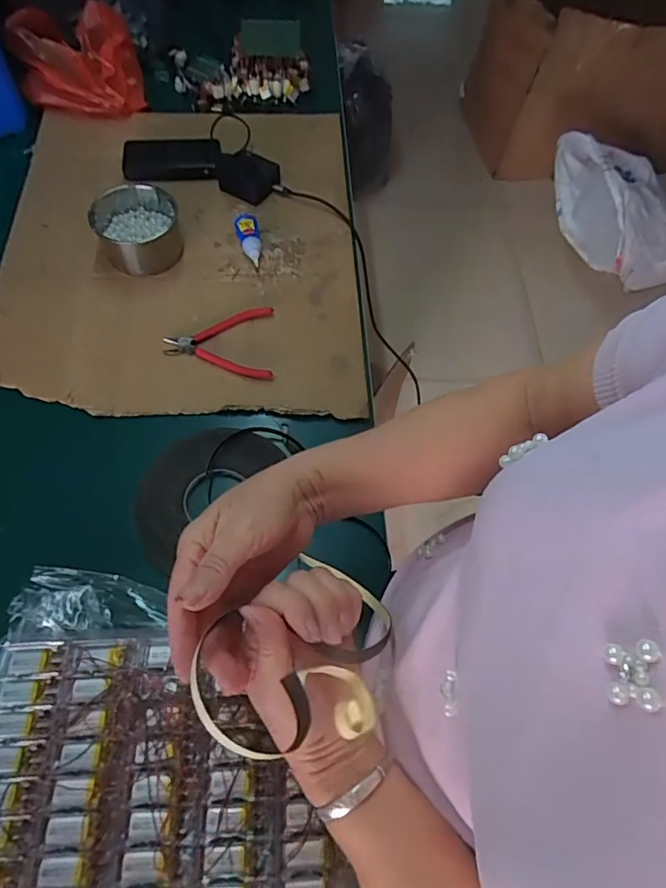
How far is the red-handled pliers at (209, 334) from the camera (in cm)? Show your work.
Edge pixels: (163, 339), (273, 379)
Physical span parallel to the image plane ≈ 16.1 cm
Span in the image = √((273 − 163)² + (379 − 339)²) = 117 px
Focal length ≈ 520 px
Distance = focal length × physical span / span in the image = 520 × 16.1 / 117 = 71.6 cm
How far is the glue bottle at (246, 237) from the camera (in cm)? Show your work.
Edge pixels: (243, 213), (256, 269)
Physical span parallel to the image plane ≈ 8.9 cm
Span in the image = √((256 − 243)² + (269 − 213)²) = 57 px
Distance = focal length × physical span / span in the image = 520 × 8.9 / 57 = 81.2 cm
